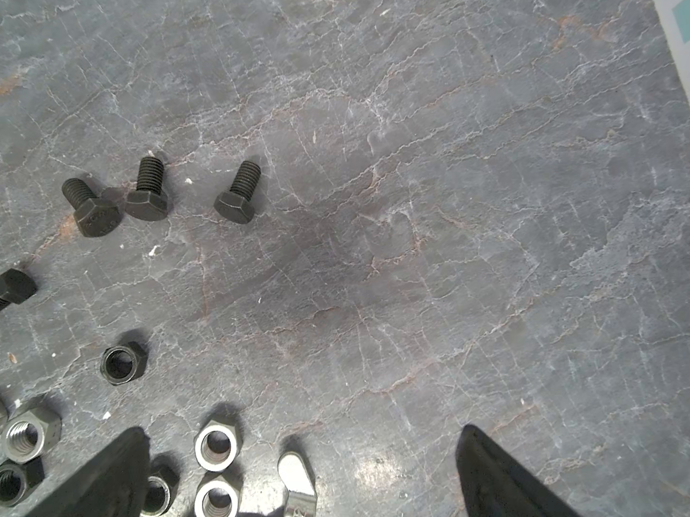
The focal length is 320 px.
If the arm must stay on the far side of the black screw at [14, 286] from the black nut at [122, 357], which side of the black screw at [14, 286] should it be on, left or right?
Left.

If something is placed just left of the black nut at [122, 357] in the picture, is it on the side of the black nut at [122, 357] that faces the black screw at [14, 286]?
Yes.

